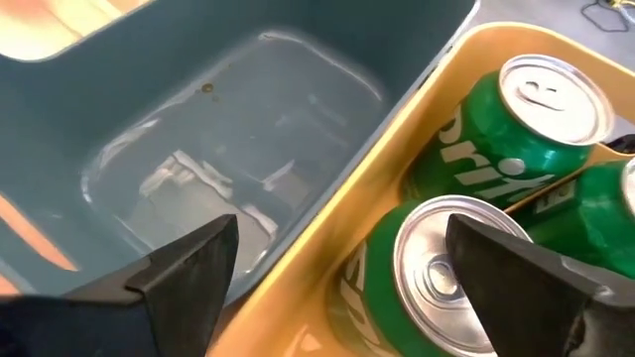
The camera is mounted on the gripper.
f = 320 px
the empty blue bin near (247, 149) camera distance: 26 centimeters
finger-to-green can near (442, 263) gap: 4 centimeters
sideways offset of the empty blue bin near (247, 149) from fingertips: 7 centimeters to the left
